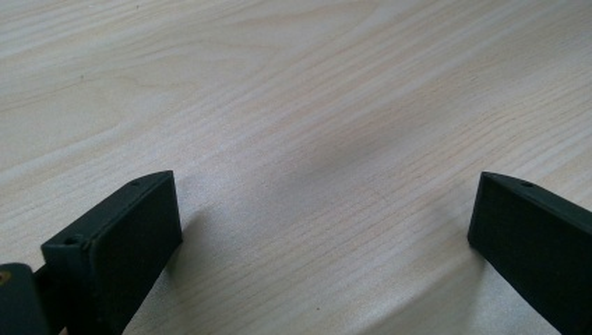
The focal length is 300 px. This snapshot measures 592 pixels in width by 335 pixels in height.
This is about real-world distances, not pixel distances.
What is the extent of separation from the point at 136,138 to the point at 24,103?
0.052m

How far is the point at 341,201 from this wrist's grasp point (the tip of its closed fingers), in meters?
0.012

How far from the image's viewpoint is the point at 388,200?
10.4 cm

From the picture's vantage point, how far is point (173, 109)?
4.75 inches

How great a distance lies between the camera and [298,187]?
0.106 metres

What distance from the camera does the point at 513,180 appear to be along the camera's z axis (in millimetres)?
72

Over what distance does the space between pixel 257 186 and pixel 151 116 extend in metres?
0.053

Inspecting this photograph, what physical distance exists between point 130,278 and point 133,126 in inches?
2.81

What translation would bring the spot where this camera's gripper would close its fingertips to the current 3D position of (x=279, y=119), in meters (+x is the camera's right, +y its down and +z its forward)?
(-0.016, -0.026, 0.005)

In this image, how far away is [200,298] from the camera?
0.091m

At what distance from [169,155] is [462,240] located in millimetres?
106

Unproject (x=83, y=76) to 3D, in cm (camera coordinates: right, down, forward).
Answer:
(-9.1, -3.9, 12.8)

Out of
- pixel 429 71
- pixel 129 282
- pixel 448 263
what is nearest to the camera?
pixel 129 282

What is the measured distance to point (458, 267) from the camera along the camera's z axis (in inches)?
3.70

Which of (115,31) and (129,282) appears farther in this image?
(115,31)

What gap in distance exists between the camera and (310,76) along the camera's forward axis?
0.419ft

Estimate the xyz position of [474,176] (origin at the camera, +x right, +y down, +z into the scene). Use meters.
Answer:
(0.063, 0.003, 0.107)

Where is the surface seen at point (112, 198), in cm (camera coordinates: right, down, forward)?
(-4.3, 0.7, 7.0)

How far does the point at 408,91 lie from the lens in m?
0.124

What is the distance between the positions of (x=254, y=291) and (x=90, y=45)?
0.430 feet

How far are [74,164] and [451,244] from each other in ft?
0.441

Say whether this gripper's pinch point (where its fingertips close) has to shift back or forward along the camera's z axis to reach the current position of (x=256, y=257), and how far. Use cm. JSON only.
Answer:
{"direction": "back", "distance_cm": 1.8}

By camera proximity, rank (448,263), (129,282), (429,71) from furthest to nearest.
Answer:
(429,71) > (448,263) > (129,282)

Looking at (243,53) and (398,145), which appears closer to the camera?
(398,145)

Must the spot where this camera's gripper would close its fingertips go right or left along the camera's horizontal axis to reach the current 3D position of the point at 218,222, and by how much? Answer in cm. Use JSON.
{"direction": "left", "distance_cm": 3.5}

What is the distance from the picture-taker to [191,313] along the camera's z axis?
8.9cm

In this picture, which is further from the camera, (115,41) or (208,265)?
(115,41)
